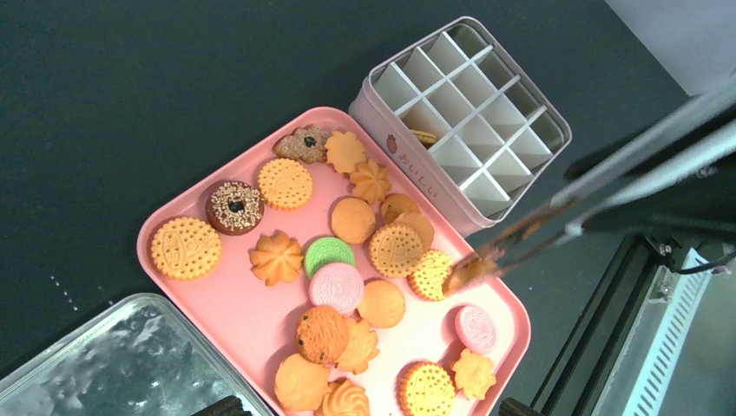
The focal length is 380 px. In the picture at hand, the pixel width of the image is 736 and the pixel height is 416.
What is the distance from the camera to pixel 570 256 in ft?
1.41

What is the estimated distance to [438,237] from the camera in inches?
14.57

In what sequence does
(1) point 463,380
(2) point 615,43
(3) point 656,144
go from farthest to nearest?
(2) point 615,43
(1) point 463,380
(3) point 656,144

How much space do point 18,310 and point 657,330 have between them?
603 millimetres

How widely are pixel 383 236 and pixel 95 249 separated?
8.45 inches

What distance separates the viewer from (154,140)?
306 millimetres

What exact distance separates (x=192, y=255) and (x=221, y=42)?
209 millimetres

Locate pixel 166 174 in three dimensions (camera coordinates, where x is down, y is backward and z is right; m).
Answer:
(-0.029, -0.301, -0.164)

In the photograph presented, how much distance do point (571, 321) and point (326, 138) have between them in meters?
0.32

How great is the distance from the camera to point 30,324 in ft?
0.80

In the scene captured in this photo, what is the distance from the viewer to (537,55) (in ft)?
1.73

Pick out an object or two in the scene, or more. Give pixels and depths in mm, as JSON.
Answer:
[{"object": "pink tray", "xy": [234, 321], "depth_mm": 283}, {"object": "white gridded tin", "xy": [437, 184], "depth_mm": 345}, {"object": "cookies", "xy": [354, 220], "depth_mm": 337}]

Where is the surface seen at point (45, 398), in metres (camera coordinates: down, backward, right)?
(0.116, -0.231, -0.201)

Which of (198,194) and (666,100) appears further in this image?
(666,100)

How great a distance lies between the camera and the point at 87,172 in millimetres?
282

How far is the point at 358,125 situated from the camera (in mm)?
366

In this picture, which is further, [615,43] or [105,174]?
[615,43]

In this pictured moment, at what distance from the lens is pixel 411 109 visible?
364 millimetres
